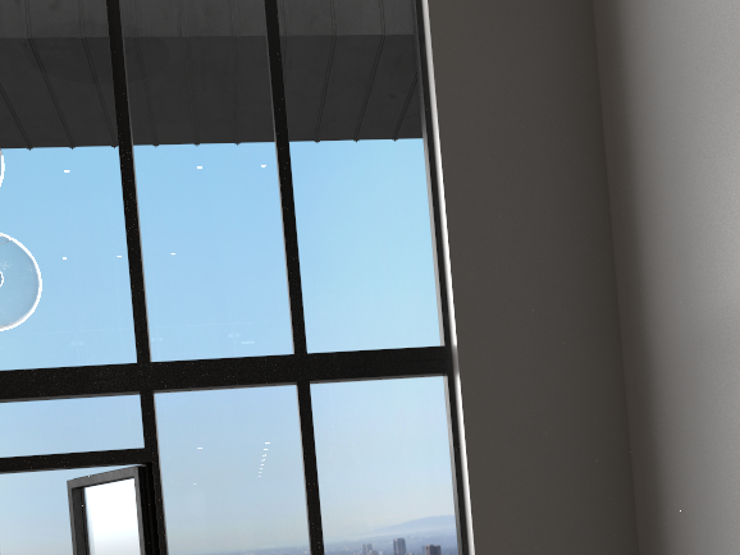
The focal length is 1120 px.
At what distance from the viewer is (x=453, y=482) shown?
20.9 ft

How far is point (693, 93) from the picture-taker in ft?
17.9

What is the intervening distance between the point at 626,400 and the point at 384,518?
1.54 metres

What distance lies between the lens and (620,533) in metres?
6.16

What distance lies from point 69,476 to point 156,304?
17.8 m

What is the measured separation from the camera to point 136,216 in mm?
6439

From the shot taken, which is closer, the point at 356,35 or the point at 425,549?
the point at 425,549

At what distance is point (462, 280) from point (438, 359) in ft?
1.52

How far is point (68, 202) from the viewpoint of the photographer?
21.4ft

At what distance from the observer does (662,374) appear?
5.82m

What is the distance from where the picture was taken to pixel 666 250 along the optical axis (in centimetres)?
578

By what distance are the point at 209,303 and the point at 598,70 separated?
2.58m

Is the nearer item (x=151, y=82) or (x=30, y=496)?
(x=151, y=82)

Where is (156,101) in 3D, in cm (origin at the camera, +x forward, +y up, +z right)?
(672, 94, -118)

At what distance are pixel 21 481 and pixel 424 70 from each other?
1851cm

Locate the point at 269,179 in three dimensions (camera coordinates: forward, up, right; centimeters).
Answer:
(669, 53, -56)

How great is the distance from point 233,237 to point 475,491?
198 centimetres

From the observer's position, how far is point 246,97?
6787 mm

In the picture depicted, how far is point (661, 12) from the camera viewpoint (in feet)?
19.2

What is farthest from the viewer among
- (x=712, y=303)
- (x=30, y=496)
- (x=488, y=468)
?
(x=30, y=496)

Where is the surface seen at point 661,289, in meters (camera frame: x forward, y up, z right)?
(5.84, -0.06, 1.50)

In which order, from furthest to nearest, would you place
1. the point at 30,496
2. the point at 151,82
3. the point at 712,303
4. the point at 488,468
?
1. the point at 30,496
2. the point at 151,82
3. the point at 488,468
4. the point at 712,303

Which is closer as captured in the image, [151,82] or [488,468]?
[488,468]
